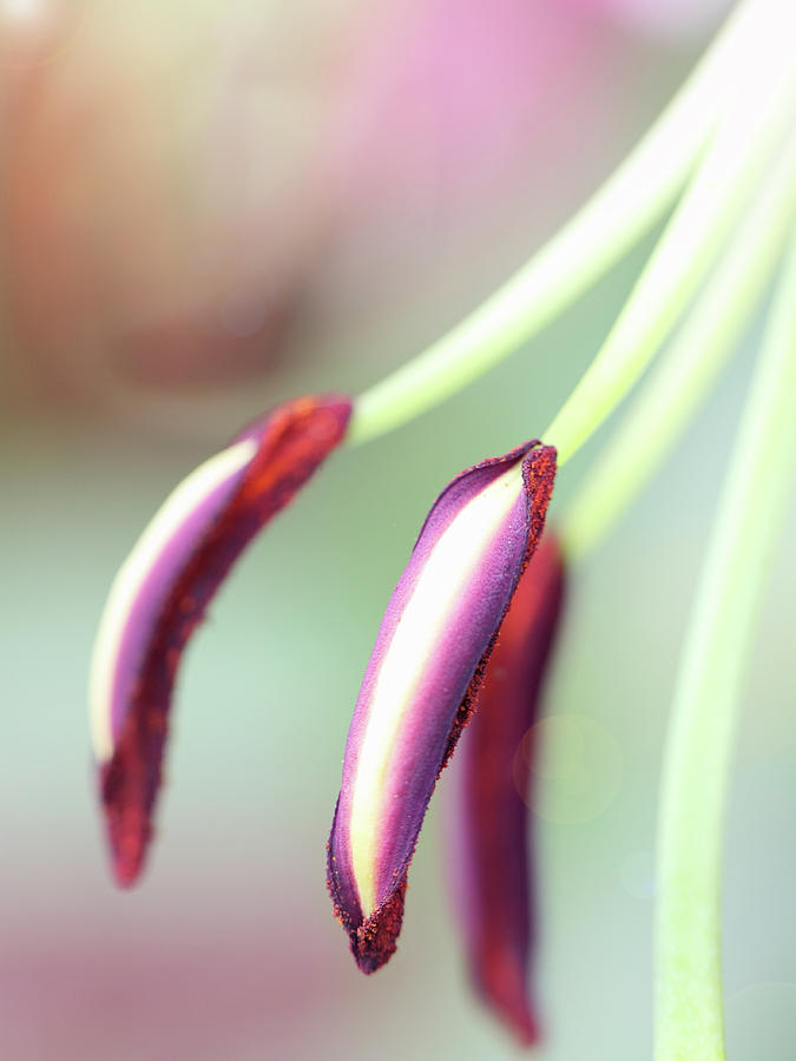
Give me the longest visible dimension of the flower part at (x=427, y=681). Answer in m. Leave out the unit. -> 0.019
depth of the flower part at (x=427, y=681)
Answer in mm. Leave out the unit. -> 78
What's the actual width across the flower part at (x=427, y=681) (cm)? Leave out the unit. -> 0.4
